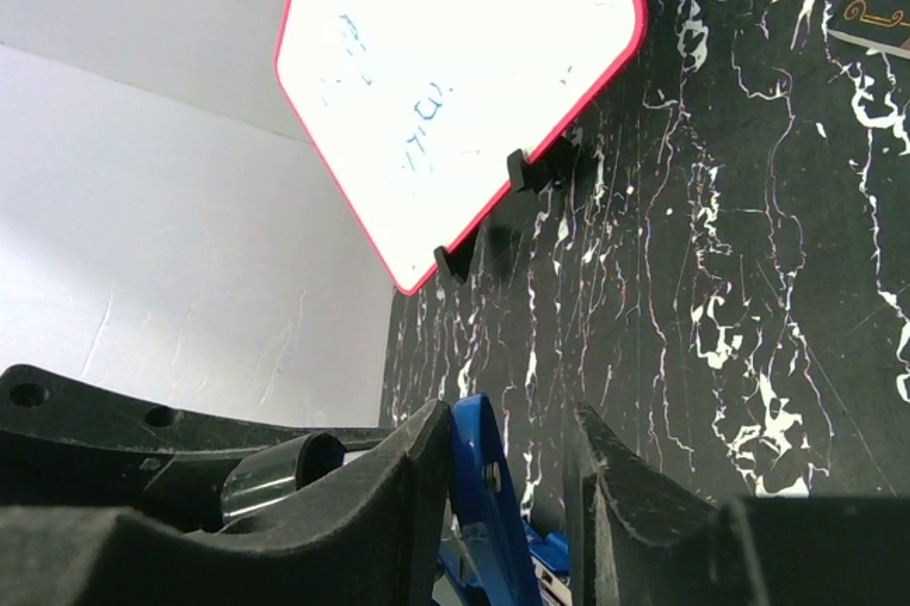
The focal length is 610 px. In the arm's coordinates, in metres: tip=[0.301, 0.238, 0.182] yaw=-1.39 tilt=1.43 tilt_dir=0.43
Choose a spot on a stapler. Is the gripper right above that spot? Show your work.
Stapler: pixel (485, 491)
Spot straight below the gripper: (896, 476)
Offset right in the picture ≈ -0.003 m
Offset up in the picture ≈ -0.019 m
Picture right, in the arm's axes = (cos(yaw), sin(yaw)) = (cos(-1.39), sin(-1.39)) = (0.180, -0.984)
Picture up, in the arm's axes = (-sin(yaw), cos(yaw)) = (0.984, 0.180)
Move = offset right × picture right + offset up × picture up = -0.003 × (0.180, -0.984) + (-0.019) × (0.984, 0.180) = (-0.019, 0.000) m
Target = tip + move = (0.301, 0.238) + (-0.019, 0.000) = (0.282, 0.238) m
Length of the move = √((-0.019)² + 0.000²) = 0.019 m
Lined up (within 0.02 m)? 0.019 < 0.02, so yes
